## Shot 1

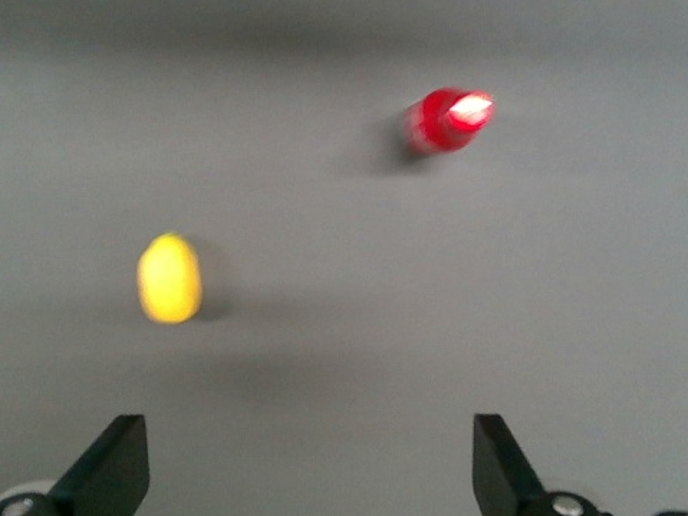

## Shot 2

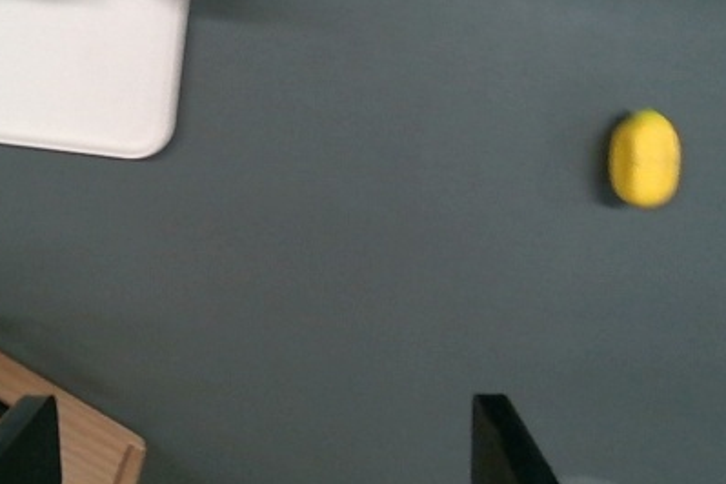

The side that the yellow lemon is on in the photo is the right.
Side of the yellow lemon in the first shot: left.
